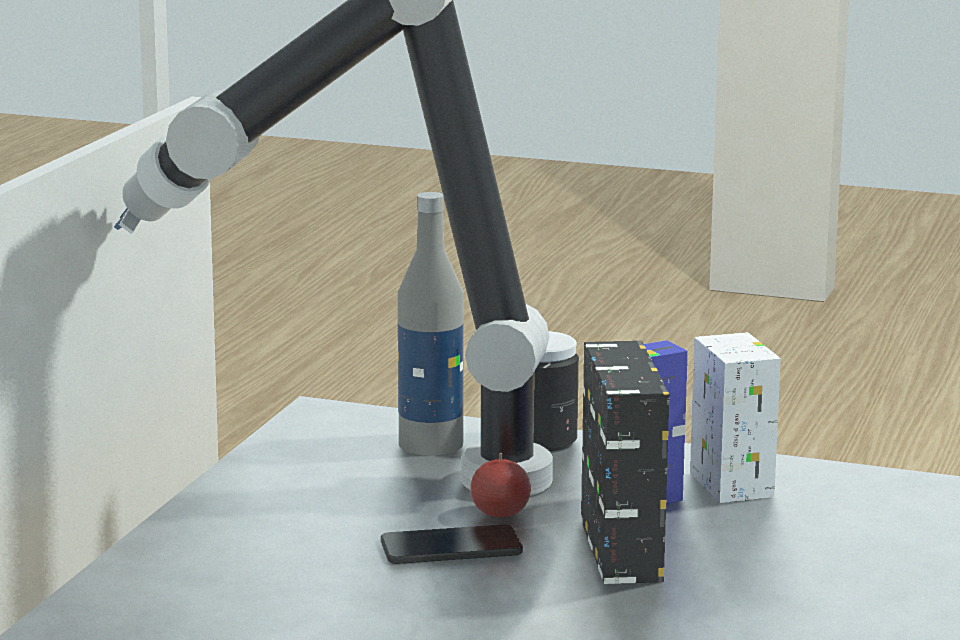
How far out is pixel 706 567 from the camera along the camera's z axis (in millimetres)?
2456

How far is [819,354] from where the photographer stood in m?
5.599

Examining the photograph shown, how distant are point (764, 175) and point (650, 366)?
3.573 m

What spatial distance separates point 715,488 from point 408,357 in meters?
0.384

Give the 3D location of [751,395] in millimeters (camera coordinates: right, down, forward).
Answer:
(295, 82, 2595)

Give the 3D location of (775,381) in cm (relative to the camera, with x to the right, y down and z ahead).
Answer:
(32.2, 6.7, 259.8)

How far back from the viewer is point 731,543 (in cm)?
251.7

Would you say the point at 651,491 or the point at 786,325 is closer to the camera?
the point at 651,491

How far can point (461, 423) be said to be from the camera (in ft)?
9.110

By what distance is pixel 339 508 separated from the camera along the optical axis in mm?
2605

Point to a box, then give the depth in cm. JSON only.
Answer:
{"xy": [734, 417], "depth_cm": 259.7}

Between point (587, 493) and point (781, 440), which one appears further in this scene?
point (781, 440)

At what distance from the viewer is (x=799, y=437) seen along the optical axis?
506.6 centimetres

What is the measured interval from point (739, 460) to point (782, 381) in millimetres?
2827

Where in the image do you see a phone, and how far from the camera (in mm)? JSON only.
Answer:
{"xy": [451, 544], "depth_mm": 2490}

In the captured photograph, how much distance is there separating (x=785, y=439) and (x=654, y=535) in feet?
8.836

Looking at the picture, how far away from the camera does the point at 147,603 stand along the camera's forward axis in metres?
2.366

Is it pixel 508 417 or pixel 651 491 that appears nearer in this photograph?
pixel 651 491

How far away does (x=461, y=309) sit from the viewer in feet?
8.970
